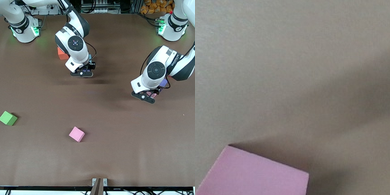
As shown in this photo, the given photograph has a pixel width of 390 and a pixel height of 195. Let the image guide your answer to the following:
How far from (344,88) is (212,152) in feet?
0.345

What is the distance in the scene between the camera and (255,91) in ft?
0.772

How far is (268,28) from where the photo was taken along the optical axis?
0.220 m

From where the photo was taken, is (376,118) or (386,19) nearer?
(386,19)

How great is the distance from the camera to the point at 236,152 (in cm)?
24.8

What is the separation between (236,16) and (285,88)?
0.054 meters

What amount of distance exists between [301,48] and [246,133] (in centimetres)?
7.2

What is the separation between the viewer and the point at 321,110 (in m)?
0.233

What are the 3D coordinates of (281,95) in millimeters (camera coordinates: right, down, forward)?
(-7, -1, 234)

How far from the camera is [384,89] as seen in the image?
22.2cm

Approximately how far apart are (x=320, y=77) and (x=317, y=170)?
0.069 m

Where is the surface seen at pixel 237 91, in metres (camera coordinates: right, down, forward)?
(-0.035, -0.004, 0.237)

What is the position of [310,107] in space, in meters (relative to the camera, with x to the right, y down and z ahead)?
(0.013, 0.007, 0.233)

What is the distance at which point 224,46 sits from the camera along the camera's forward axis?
22.8cm

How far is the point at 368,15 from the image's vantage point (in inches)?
8.17

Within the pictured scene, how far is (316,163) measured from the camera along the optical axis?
9.74 inches

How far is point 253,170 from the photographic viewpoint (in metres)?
0.235

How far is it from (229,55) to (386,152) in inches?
4.83

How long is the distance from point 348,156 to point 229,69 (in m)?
0.099

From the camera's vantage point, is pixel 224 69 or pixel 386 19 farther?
pixel 224 69
